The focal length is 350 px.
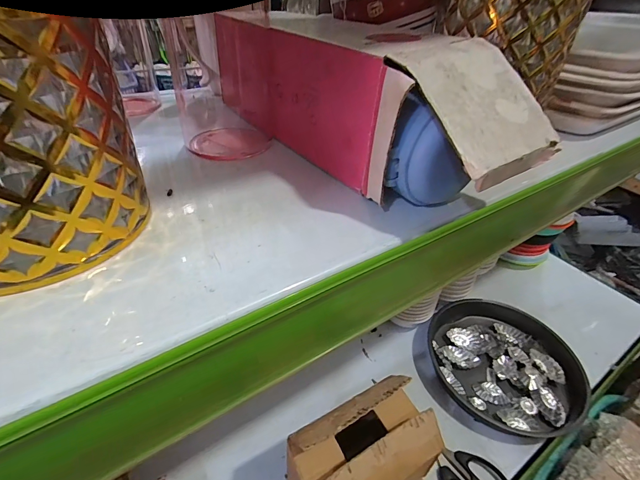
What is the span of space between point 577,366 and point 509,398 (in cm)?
11.3

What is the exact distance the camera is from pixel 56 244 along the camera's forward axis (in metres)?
0.134

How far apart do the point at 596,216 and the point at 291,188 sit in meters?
2.201

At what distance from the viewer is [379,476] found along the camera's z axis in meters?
0.290

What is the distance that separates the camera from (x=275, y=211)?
191mm

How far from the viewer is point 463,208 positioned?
8.09 inches

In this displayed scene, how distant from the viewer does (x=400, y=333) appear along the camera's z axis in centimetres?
56.8

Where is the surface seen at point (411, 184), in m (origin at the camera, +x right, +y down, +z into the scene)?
(0.048, -0.029, 0.180)

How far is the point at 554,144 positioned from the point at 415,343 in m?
0.427

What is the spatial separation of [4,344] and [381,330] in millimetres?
513

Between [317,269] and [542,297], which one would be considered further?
[542,297]

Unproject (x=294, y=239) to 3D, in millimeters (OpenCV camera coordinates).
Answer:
(-13, 0, 171)

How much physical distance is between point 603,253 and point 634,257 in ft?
0.392

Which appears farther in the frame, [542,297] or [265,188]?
[542,297]

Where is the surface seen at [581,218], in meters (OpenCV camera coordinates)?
(1.436, -0.121, 1.901)

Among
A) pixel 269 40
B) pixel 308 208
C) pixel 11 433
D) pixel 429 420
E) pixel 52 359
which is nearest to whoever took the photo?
pixel 11 433

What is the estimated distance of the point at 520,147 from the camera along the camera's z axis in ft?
0.545

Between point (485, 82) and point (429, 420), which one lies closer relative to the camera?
point (485, 82)

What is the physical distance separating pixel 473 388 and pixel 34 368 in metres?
0.526

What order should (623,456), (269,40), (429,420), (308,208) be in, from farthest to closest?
(623,456) > (429,420) > (269,40) > (308,208)

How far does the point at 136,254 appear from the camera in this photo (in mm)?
158

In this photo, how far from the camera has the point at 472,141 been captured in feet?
0.502

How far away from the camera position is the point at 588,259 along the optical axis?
5.579 ft
